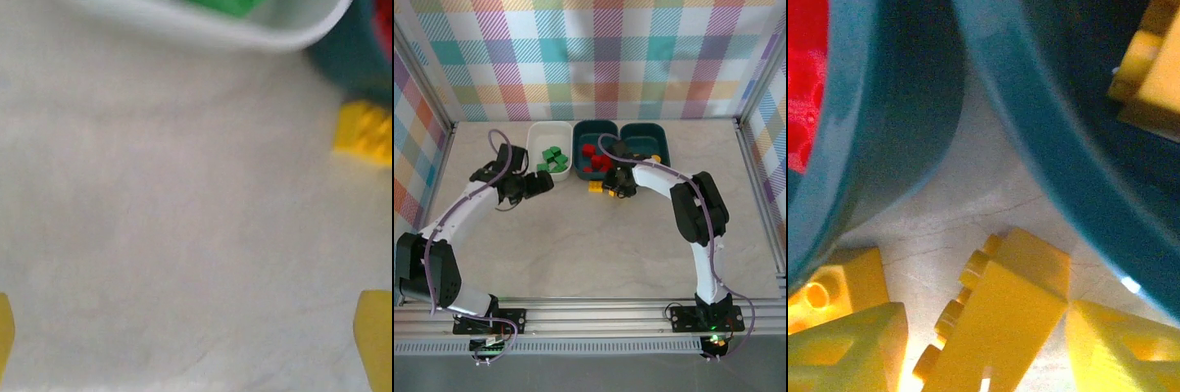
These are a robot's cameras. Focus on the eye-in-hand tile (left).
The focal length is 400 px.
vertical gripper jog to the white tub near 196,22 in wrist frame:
Up by 2 in
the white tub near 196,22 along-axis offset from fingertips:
4 in
